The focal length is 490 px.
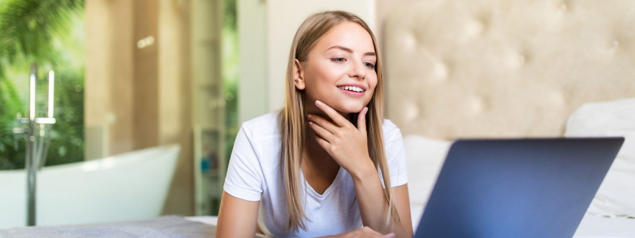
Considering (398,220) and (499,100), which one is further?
(499,100)

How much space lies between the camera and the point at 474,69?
1883mm

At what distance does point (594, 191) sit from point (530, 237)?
13cm

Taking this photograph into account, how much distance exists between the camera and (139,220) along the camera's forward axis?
140 centimetres

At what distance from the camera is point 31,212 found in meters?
2.02

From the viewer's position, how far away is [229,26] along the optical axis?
8.42 ft

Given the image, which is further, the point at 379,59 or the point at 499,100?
the point at 499,100

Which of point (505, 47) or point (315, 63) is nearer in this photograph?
point (315, 63)

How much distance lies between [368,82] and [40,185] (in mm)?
1661

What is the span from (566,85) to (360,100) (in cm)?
95

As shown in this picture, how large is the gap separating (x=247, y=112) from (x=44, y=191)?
999 millimetres

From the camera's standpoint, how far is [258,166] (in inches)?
39.9

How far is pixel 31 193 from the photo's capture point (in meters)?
2.02

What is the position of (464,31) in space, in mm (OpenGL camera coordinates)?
(573, 343, -1915)

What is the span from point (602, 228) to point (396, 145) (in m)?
0.52

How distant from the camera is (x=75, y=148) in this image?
2143mm

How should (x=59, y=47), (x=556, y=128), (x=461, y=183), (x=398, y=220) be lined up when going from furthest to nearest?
(x=59, y=47)
(x=556, y=128)
(x=398, y=220)
(x=461, y=183)

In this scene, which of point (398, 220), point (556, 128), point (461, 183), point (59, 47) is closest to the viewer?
point (461, 183)

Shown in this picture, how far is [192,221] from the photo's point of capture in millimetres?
1375

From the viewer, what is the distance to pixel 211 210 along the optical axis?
2605 mm

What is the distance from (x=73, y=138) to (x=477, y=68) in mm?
1720

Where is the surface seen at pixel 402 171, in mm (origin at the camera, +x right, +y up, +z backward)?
(191, -118, -1104)

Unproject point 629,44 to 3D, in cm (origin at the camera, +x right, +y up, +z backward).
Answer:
(94, 22, -148)
